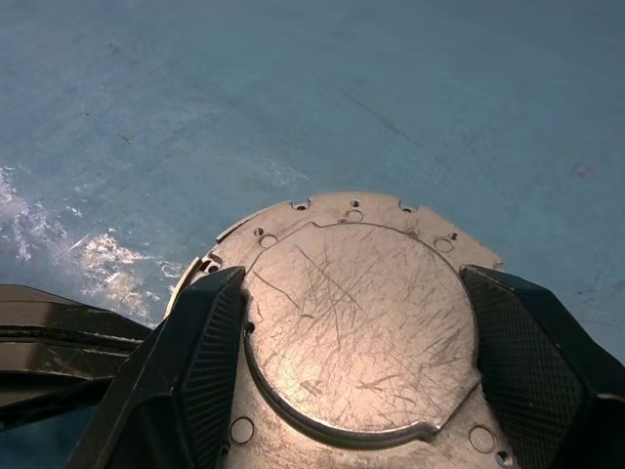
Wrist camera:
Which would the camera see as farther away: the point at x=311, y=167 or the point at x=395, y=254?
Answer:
The point at x=311, y=167.
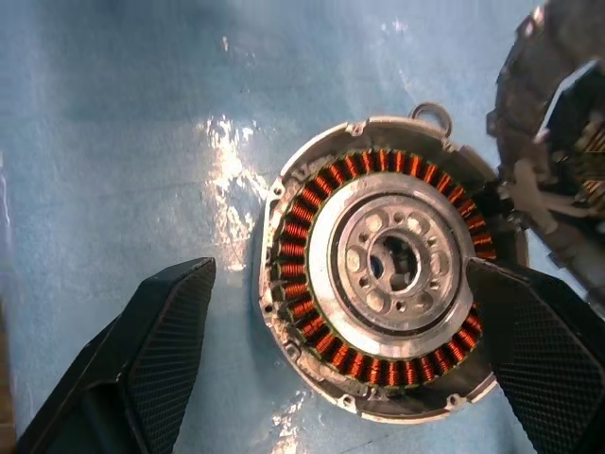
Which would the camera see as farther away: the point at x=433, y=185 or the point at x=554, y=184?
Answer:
The point at x=433, y=185.
